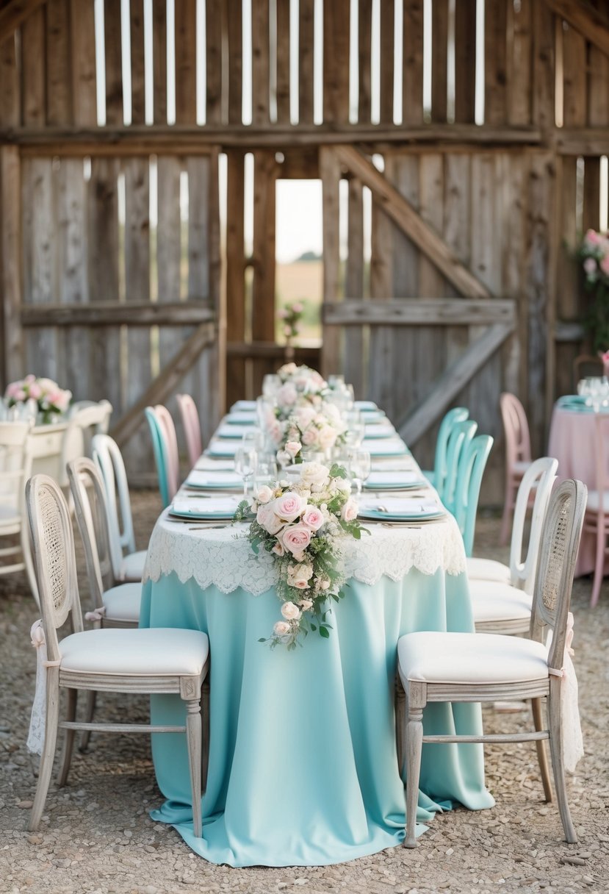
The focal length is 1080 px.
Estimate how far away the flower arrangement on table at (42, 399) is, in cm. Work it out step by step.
Edge pixels: (8, 385), (65, 415)
Real size ≈ 36.7 cm
Size in the image = √((65 − 8)² + (415 − 385)²) = 64 px
Distance = focal length × real size ÷ size in the image = 1080 × 36.7 ÷ 64 = 619.3 cm
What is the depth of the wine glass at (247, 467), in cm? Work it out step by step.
Edge pixels: (245, 445), (245, 497)
Real size ≈ 18.2 cm
Size in the image = 497 − 445 = 52 px
Distance = focal length × real size ÷ size in the image = 1080 × 18.2 ÷ 52 = 378.0 cm
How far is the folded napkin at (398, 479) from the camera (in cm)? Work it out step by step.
Edge pixels: (364, 482), (426, 481)
Real size ≈ 23.2 cm
Size in the image = √((426 − 364)² + (482 − 481)²) = 62 px
Distance = focal length × real size ÷ size in the image = 1080 × 23.2 ÷ 62 = 404.1 cm
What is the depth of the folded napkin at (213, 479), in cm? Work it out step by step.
Edge pixels: (186, 479), (243, 481)
Real size ≈ 21.4 cm
Size in the image = √((243 − 186)² + (481 − 479)²) = 57 px
Distance = focal length × real size ÷ size in the image = 1080 × 21.4 ÷ 57 = 405.5 cm
